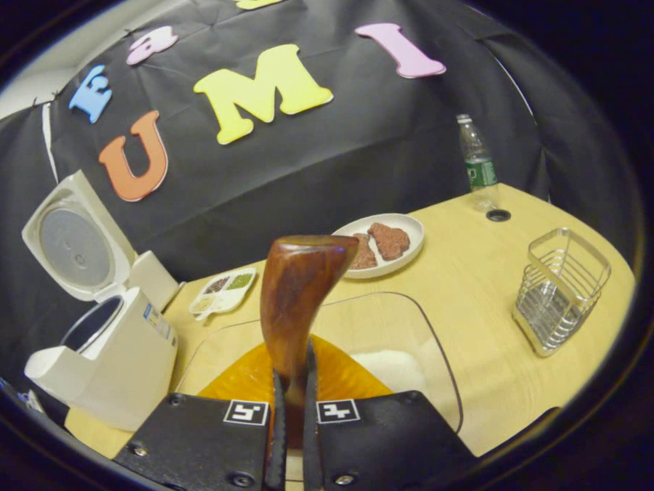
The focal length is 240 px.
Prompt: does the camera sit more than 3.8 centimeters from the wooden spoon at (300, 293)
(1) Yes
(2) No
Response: (1)

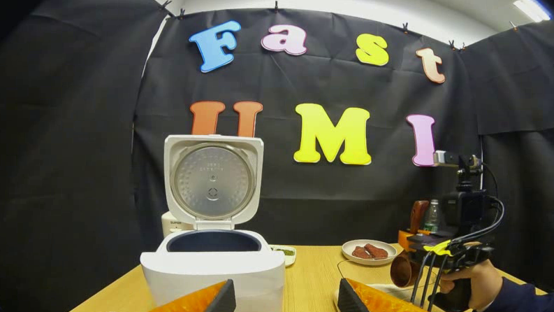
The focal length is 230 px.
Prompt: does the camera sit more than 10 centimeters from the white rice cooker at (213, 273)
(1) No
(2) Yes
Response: (2)

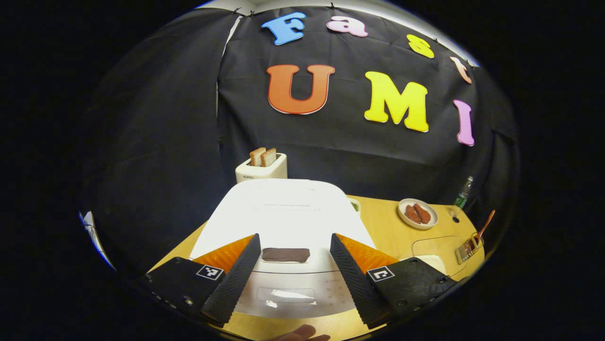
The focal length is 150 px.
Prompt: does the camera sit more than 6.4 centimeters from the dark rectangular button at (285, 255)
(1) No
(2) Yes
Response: (2)

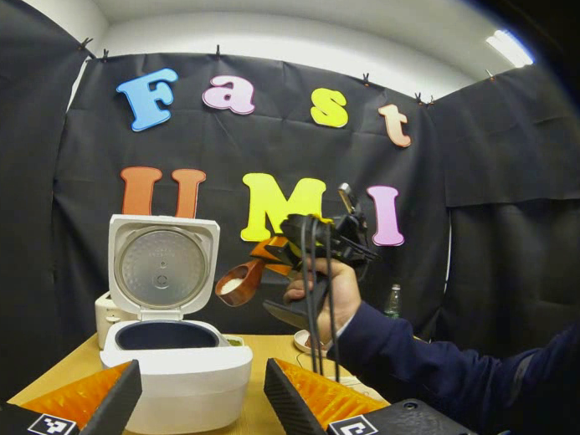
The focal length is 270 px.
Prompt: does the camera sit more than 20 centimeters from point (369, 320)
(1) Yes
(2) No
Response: (1)

